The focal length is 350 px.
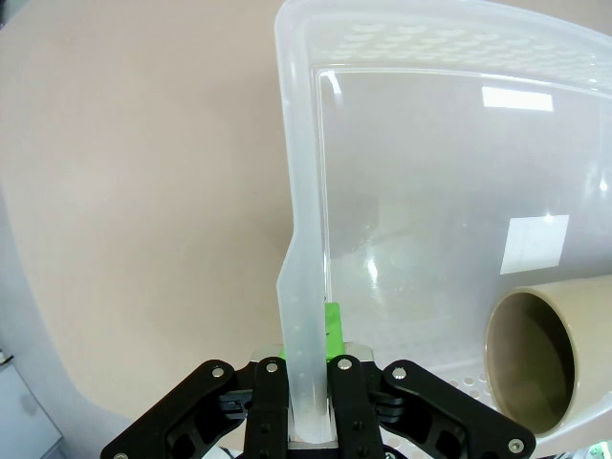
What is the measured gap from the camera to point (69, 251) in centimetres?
33.8

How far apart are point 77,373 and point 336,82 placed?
537mm

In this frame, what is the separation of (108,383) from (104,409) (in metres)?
0.089

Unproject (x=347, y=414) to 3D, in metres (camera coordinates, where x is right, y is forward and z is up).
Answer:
(0.012, 0.087, -0.050)

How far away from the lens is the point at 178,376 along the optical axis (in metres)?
0.351

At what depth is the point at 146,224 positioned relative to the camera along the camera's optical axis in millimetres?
292

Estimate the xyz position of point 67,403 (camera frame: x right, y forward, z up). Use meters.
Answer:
(-0.450, 0.487, -0.318)

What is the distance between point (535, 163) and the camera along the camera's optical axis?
19.2 cm

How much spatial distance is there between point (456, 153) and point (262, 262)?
0.544 ft

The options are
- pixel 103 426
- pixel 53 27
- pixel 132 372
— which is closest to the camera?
pixel 53 27

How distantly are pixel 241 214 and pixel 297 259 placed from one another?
166 millimetres

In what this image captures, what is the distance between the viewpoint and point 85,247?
32.7 centimetres

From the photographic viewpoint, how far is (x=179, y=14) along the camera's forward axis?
8.80 inches

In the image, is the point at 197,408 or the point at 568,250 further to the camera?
the point at 568,250

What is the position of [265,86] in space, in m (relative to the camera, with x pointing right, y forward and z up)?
(-0.028, 0.228, 0.104)

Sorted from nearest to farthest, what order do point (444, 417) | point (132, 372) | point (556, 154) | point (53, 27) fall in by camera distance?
1. point (444, 417)
2. point (556, 154)
3. point (53, 27)
4. point (132, 372)

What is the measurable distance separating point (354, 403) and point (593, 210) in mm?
232

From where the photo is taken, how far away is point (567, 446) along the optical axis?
0.260 metres

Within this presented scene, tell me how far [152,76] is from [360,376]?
0.876 ft

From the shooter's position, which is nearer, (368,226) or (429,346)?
(368,226)

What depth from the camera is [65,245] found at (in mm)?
336

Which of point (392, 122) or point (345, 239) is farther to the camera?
point (345, 239)

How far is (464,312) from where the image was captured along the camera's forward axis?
0.787 ft
